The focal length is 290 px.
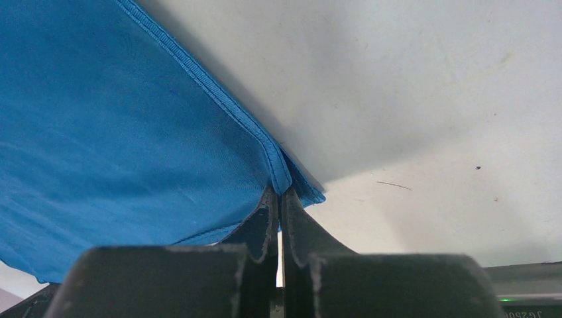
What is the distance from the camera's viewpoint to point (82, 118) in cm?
15.3

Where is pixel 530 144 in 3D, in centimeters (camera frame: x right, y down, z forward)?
(8.8, -0.5, 10.1)

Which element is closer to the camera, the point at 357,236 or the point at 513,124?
the point at 513,124

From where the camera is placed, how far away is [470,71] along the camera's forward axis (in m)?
0.090

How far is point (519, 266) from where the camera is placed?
0.147 m

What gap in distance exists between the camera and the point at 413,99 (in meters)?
0.101

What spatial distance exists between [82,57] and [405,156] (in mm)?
145

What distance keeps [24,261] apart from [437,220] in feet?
1.532

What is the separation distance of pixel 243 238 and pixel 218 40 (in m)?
0.070

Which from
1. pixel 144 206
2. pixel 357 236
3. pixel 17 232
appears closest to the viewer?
pixel 357 236

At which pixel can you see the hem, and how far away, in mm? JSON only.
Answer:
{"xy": [282, 173], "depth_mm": 139}

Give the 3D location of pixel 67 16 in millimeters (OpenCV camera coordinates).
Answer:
(-85, -56, 111)

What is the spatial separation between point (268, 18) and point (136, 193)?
0.150 m

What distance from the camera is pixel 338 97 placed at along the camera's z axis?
107 millimetres

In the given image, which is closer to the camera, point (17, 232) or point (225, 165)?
point (225, 165)

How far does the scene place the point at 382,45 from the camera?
91 millimetres

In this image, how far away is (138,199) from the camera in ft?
0.638

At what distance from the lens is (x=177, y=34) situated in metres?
0.105
